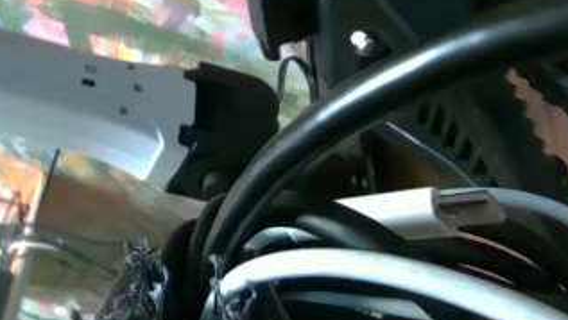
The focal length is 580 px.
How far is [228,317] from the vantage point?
76 millimetres

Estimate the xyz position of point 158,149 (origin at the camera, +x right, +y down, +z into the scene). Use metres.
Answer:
(-0.075, -0.006, 0.344)

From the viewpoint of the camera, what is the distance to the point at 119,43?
1115 mm

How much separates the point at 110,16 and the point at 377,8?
102.8cm

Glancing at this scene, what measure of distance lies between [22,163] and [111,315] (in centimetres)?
158.4

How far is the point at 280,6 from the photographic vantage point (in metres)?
0.16

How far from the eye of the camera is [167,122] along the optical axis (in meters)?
0.35

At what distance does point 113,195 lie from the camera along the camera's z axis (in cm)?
166.4

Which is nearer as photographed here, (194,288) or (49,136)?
(194,288)

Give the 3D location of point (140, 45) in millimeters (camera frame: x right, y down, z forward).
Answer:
(-285, -228, 1120)

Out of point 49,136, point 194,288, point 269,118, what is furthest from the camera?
point 269,118

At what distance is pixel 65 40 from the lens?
110.8cm

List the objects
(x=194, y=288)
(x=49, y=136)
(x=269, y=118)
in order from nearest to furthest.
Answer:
(x=194, y=288)
(x=49, y=136)
(x=269, y=118)

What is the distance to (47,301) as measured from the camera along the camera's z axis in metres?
1.57

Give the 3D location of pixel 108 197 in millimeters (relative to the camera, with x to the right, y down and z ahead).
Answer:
(-508, 111, 1647)

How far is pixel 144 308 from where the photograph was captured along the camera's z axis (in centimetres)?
7.9

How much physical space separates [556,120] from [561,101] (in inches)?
8.25

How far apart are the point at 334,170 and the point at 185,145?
4.82 inches

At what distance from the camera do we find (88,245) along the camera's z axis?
152.3cm

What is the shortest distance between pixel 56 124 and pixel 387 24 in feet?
0.82

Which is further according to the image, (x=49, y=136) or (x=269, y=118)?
(x=269, y=118)

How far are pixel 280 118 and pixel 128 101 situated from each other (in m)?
0.21
